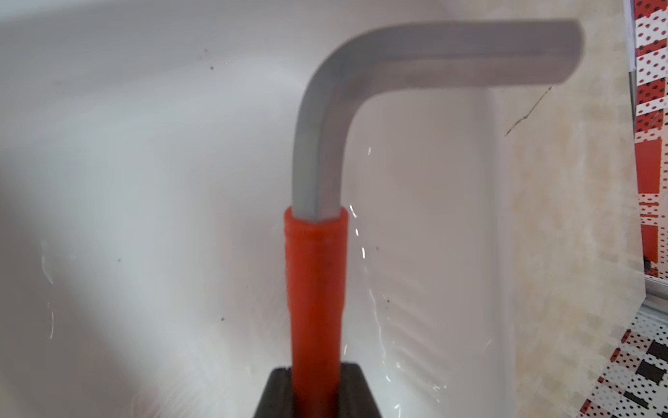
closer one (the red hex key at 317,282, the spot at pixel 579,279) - The red hex key at 317,282
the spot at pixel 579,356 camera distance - 36.6 cm
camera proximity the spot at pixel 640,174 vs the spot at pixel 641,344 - The spot at pixel 640,174
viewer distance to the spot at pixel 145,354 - 11.3 cm
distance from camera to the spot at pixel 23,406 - 9.4 cm
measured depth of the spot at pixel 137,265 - 10.4 cm
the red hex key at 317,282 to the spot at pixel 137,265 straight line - 6.9 cm
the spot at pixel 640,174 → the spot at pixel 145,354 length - 51.2 cm
